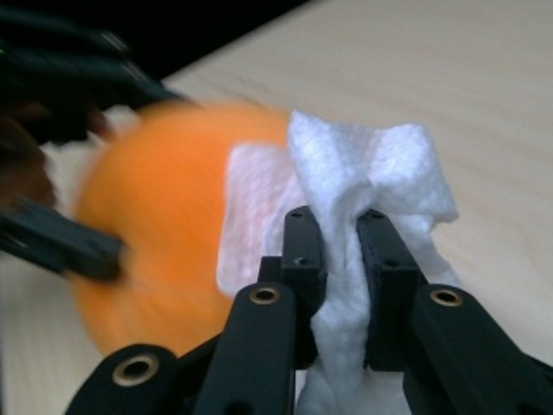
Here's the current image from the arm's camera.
Between the crumpled white wipe at pixel [362, 163] and the spot at pixel [14, 66], the one that comes first in depth is the crumpled white wipe at pixel [362, 163].
Judging by eye, the spot at pixel [522, 282] is 16.4 cm from the camera.
The spot at pixel [540, 317] and the spot at pixel [521, 211] differ in depth, and the closer of them is the spot at pixel [540, 317].
In camera coordinates, the spot at pixel [434, 192] has a depth of 9.9 cm.
The spot at pixel [472, 106] appears at a camera distance of 27.0 cm.
Looking through the camera, the spot at pixel [491, 289] is about 16.7 cm away.
Measured point to point, the spot at pixel [434, 192] and the spot at pixel [491, 289] are 9.7 cm apart.
